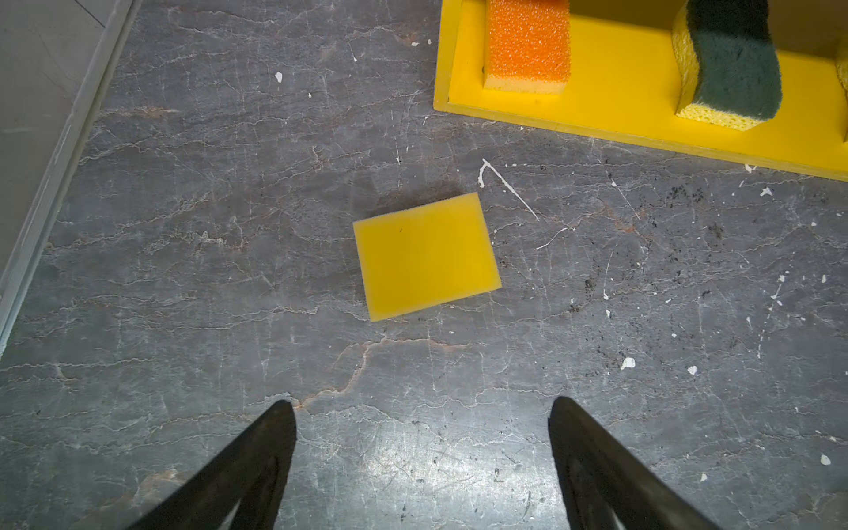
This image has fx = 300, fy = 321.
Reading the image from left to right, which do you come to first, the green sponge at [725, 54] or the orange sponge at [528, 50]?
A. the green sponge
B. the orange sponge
B.
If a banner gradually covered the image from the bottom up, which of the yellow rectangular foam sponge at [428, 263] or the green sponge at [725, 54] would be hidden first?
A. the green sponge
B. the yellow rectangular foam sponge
B.
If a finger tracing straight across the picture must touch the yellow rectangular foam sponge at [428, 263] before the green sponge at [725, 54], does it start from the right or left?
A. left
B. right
A.
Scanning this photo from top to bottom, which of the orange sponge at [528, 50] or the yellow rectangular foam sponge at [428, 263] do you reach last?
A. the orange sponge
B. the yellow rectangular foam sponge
B.
